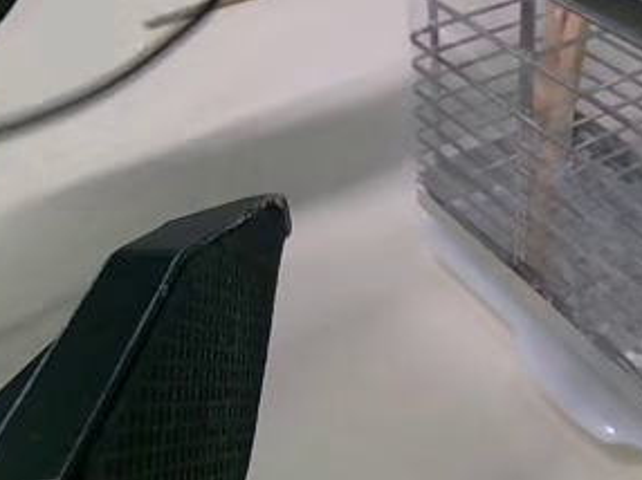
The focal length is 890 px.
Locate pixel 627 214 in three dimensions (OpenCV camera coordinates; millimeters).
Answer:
(83, -7, 232)

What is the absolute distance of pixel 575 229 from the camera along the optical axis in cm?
25.8

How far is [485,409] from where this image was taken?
0.943ft

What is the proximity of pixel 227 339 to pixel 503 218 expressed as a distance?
22.2cm

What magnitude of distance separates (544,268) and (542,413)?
47 millimetres

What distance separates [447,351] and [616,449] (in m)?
0.07

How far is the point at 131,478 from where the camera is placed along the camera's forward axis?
6.7 centimetres

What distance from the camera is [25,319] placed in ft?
1.12

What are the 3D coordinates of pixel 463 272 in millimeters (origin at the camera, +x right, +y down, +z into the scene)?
(54, 12, 331)

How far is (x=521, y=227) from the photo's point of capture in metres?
0.28

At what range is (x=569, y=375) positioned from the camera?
282mm

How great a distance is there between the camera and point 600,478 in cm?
26.3

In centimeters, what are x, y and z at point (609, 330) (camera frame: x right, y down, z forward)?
(8.8, 2.8, 26.3)

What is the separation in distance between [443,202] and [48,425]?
0.890ft

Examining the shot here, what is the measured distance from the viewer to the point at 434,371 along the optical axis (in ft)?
0.99

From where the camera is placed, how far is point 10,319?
1.119 ft

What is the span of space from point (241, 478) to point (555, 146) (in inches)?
7.36
